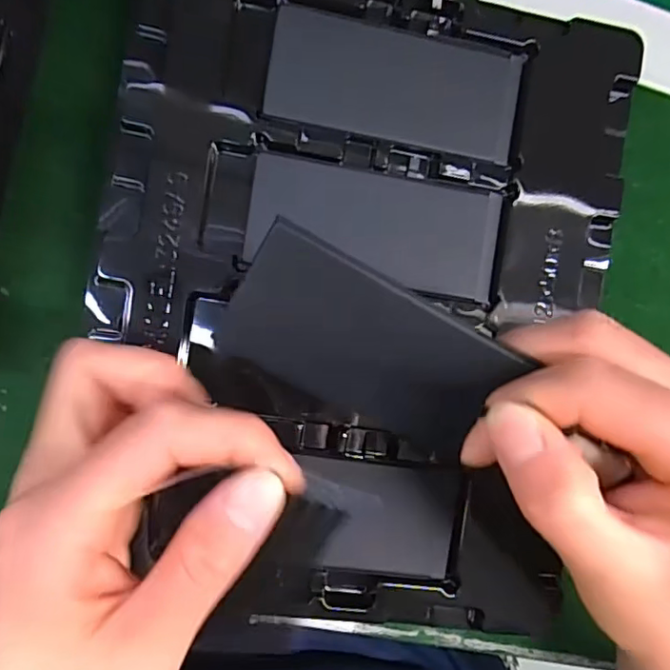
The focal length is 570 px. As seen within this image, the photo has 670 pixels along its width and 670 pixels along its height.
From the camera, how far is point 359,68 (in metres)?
0.244

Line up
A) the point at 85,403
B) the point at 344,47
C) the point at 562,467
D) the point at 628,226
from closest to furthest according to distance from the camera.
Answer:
the point at 562,467 → the point at 85,403 → the point at 344,47 → the point at 628,226

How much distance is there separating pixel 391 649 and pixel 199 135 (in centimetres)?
29.8

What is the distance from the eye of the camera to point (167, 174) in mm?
226

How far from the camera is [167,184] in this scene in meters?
0.227

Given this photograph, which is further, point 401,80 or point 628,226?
point 628,226

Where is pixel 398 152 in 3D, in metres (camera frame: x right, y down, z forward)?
(0.028, -0.080, 0.248)

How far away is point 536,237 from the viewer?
251 mm

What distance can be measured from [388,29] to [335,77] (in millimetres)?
32

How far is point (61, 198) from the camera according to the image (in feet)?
0.804

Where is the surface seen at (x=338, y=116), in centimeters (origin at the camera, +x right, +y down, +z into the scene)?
(0.1, -9.4, 24.3)

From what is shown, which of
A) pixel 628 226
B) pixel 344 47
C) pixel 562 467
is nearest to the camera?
pixel 562 467

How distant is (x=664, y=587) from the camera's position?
5.99 inches

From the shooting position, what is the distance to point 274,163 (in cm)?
23.8

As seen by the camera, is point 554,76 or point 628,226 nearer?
point 554,76

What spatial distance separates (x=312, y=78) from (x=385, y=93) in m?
0.032

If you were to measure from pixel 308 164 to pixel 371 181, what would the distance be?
0.028 metres

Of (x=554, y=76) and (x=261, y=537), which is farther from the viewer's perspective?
(x=554, y=76)

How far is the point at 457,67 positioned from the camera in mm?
248

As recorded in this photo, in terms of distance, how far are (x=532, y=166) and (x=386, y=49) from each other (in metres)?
0.081

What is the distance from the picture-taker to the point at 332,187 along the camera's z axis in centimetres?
24.4

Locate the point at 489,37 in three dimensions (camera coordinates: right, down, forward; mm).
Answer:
(68, -131, 249)
